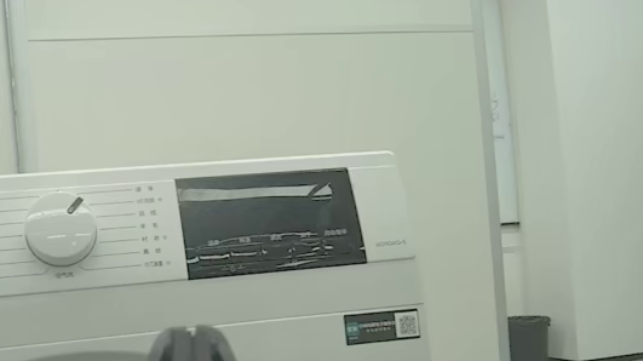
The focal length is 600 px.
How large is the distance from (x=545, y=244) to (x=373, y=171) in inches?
133.19

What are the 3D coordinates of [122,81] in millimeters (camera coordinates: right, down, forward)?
(-337, -170, 997)

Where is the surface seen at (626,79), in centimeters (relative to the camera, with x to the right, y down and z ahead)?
(161.7, -52.8, 373.6)

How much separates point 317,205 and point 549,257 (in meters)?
3.436

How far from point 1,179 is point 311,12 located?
826 mm

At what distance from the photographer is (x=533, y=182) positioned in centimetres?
371.2

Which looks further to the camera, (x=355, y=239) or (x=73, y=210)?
(x=355, y=239)

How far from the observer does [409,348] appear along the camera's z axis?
0.489 metres

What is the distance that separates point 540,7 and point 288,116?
9.586ft

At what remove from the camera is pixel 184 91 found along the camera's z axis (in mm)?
1039

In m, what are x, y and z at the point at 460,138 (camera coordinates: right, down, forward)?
(0.257, -0.074, 1.251)

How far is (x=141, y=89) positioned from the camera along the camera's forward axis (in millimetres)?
1008

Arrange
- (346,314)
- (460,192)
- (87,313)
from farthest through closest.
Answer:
(460,192)
(346,314)
(87,313)

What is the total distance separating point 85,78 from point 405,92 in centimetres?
59.4

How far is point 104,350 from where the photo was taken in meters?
0.399

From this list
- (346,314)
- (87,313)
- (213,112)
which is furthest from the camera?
(213,112)

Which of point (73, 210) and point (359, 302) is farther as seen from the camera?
point (359, 302)

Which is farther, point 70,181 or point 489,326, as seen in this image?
point 489,326

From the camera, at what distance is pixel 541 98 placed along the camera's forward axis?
3.646 meters

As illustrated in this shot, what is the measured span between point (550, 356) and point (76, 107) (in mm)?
3387

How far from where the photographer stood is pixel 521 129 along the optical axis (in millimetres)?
3773

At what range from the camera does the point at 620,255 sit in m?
3.576

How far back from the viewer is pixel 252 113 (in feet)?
3.558
